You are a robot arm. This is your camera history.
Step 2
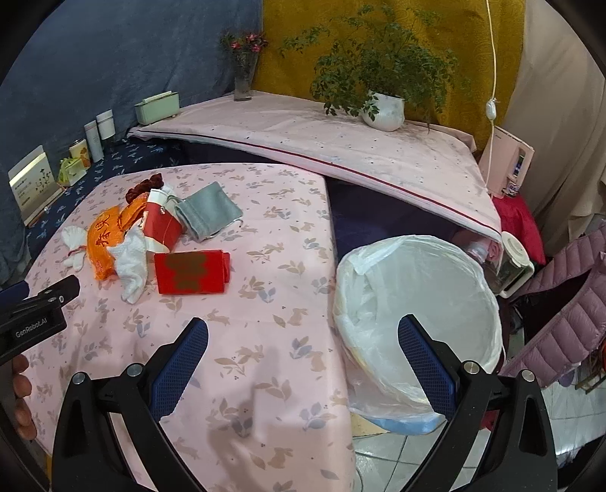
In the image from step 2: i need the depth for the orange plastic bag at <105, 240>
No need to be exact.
approx. 259 millimetres
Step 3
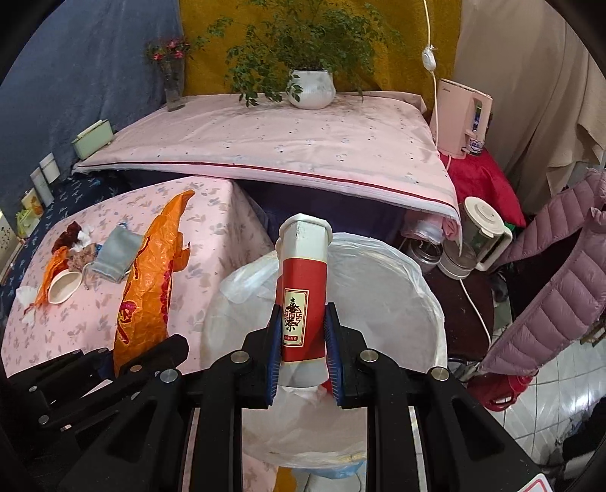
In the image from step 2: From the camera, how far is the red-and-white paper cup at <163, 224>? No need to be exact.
approx. 286 millimetres
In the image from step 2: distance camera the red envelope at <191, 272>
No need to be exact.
approx. 256 millimetres
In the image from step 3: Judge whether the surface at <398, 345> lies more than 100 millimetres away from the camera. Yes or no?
yes
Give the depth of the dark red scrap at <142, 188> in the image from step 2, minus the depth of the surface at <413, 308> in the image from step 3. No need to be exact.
78 millimetres
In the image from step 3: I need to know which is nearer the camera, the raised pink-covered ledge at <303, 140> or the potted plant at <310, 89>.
the raised pink-covered ledge
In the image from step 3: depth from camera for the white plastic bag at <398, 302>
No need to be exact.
approx. 282 millimetres
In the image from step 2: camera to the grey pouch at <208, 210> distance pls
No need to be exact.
approx. 341 millimetres
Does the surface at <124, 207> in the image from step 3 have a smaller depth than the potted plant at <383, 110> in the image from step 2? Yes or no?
yes
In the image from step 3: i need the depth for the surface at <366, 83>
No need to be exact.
approx. 727 millimetres
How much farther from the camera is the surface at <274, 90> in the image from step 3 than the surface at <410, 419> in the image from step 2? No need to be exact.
405 millimetres
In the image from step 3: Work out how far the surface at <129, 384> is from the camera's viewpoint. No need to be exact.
approx. 67 millimetres
